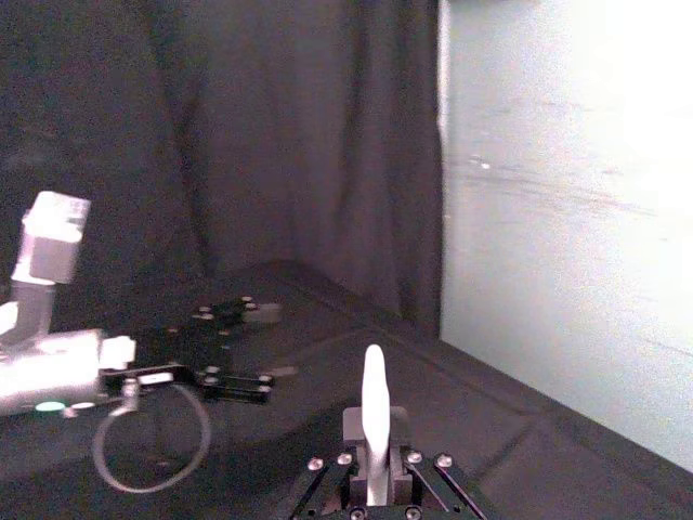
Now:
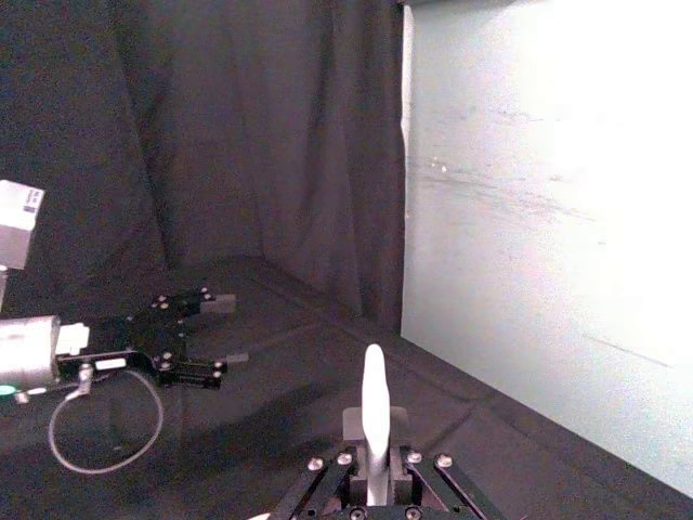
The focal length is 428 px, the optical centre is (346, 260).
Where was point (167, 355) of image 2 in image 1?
[211, 369]
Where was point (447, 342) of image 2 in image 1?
[491, 347]
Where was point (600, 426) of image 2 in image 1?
[666, 438]
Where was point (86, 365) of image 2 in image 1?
[130, 380]
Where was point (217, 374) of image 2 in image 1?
[263, 388]
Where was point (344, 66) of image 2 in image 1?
[380, 63]
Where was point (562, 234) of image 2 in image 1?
[619, 231]
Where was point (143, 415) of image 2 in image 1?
[187, 428]
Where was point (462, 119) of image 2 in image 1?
[505, 113]
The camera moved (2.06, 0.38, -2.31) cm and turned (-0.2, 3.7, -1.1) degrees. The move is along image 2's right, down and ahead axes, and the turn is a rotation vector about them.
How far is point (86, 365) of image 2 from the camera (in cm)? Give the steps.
Match in image 1: (130, 380)
Lens distortion: small
Without the rotation = (130, 380) rotated by (0.2, -3.7, 1.1) degrees = (92, 378)
Disparity in y = 378 − 365 = 13 px
Pixels from centre = 378 − 260 = 118 px
Depth = (focal length × move down − pixels from centre × move ahead) / disparity = (428 × 0.38 − 118 × (-2.31)) / 13 = (162.64 − (-272.58)) / 13 = 435.22 / 13 = 33.5 cm
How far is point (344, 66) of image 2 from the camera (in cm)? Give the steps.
Match in image 1: (380, 63)
Lens distortion: small
Without the rotation = (380, 63) rotated by (0.2, -3.7, 1.1) degrees = (356, 62)
Disparity in x = 356 − 344 = 12 px
Pixels from centre = 356 − 346 = 10 px
Depth = (focal length × move right − pixels from centre × move ahead) / disparity = (428 × 2.06 − 10 × (-2.31)) / 12 = (881.68 − (-23.1)) / 12 = 904.78 / 12 = 75.4 cm
